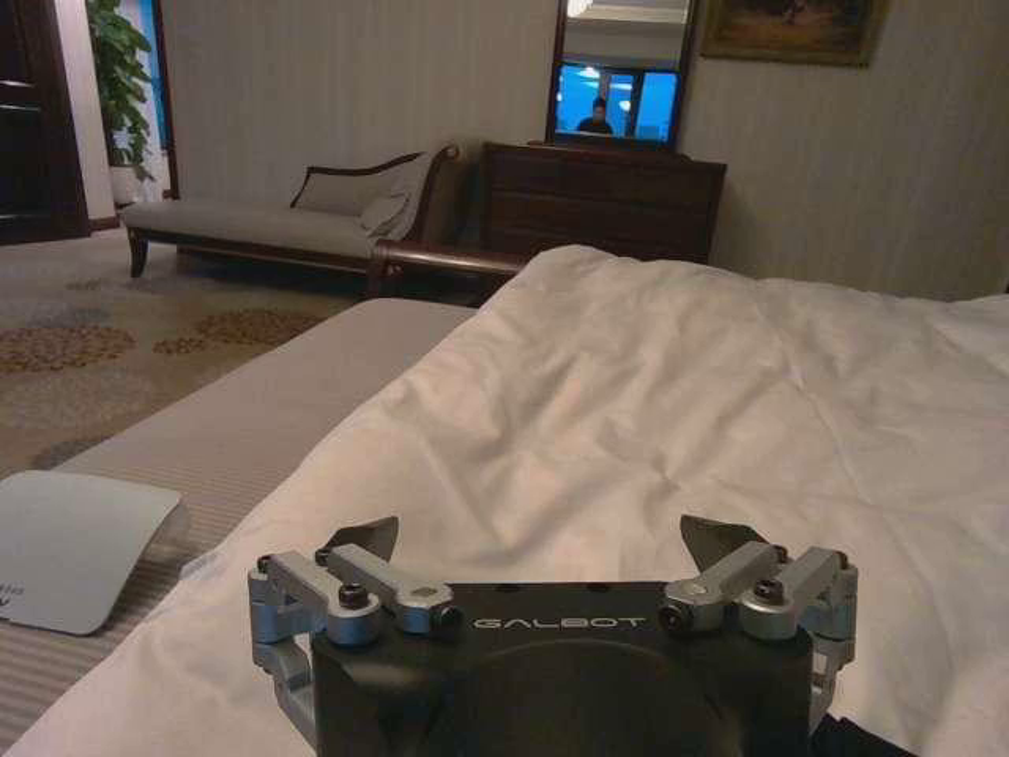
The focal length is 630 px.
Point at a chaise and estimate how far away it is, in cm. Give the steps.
Position in the image: (344, 208)
Edges: (131, 250), (456, 201)
Size in pixels = √((456 - 131)² + (250 - 201)²) = 329 px
Physical size ≈ 173.7 cm
Distance from the camera = focal length × physical size / size in pixels = 630 × 173.7 / 329 = 332.6 cm
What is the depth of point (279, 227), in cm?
306.0
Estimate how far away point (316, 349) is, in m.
1.281
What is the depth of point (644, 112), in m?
3.207
